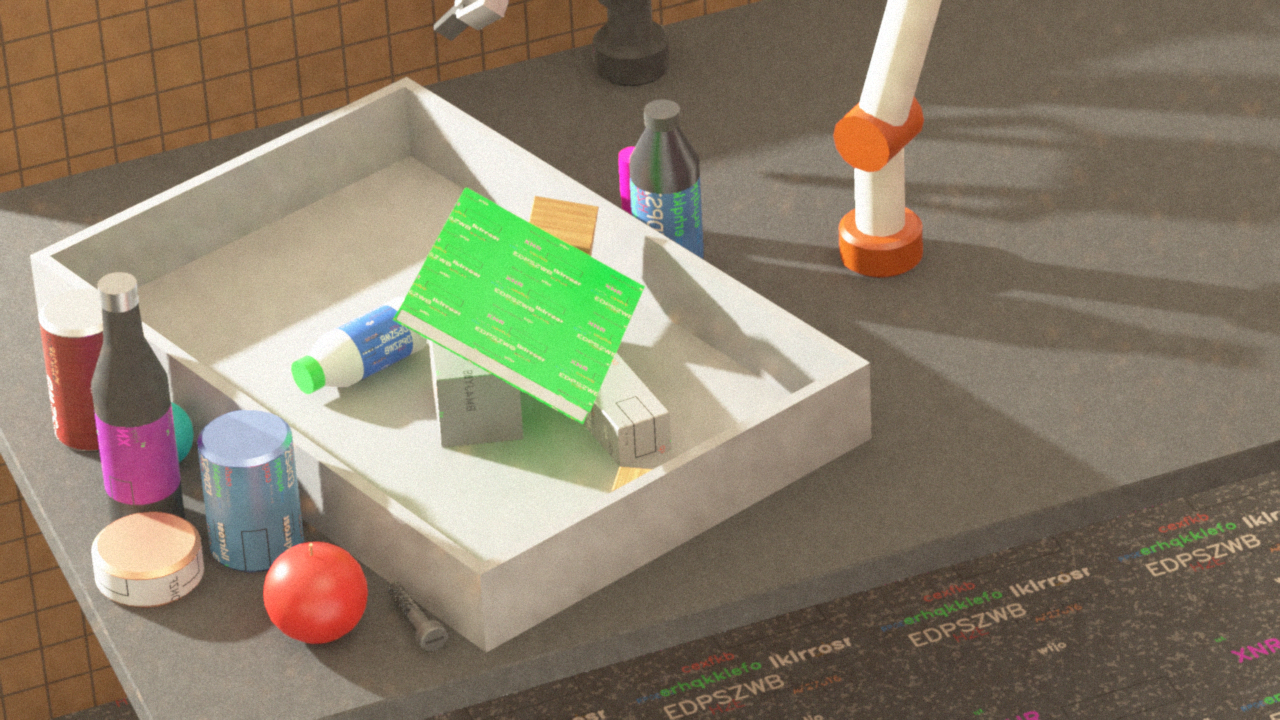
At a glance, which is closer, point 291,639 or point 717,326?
point 291,639

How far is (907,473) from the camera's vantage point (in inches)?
155.58

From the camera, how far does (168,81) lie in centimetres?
443.7

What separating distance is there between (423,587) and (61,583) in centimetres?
94.5

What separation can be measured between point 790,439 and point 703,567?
5.33 inches

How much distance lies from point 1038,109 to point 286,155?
2.200 feet

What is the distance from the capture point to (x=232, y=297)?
4193mm

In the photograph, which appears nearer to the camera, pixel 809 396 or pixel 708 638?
pixel 809 396

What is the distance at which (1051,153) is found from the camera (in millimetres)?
4323

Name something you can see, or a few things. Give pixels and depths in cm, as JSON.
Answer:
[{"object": "book", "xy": [521, 305], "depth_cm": 394.1}, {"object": "can", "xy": [250, 489], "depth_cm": 383.3}]

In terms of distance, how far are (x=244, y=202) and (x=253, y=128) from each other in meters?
0.26

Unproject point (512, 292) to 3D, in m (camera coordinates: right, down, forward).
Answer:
(-0.102, -0.054, 3.952)

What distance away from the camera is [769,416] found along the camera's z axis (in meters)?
3.90

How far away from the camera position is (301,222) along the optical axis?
428.2 cm

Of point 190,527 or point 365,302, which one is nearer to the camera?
point 190,527

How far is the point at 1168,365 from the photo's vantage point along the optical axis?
4.06 m

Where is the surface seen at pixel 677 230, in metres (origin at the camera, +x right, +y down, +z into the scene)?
(0.031, -0.109, 4.146)

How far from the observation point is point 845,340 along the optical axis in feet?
13.47
